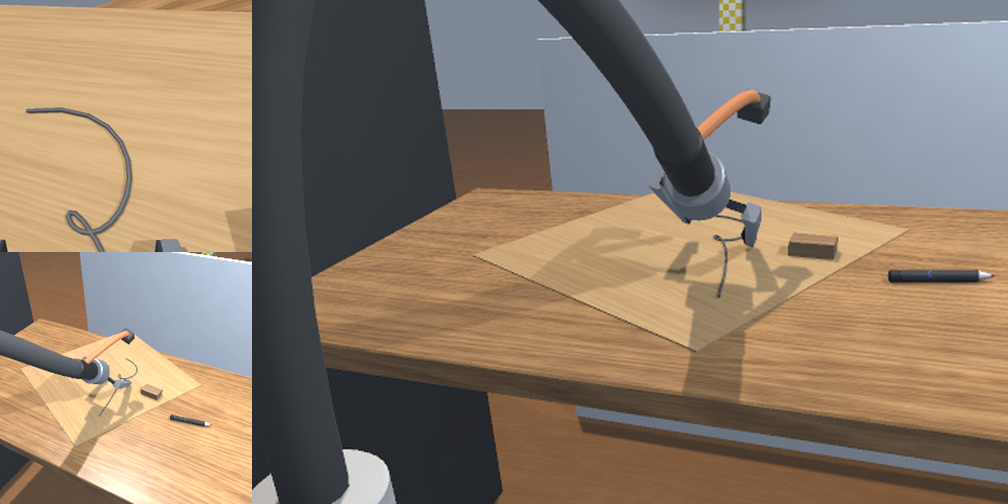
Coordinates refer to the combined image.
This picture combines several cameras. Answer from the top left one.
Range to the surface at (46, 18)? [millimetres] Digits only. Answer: 236
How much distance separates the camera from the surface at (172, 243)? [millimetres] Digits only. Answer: 130
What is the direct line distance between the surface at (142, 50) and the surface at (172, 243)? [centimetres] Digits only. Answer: 13.3
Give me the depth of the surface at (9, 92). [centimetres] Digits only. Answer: 20.7
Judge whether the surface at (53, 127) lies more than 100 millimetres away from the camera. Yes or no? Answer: yes
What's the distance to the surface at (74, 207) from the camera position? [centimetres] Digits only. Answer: 15.9
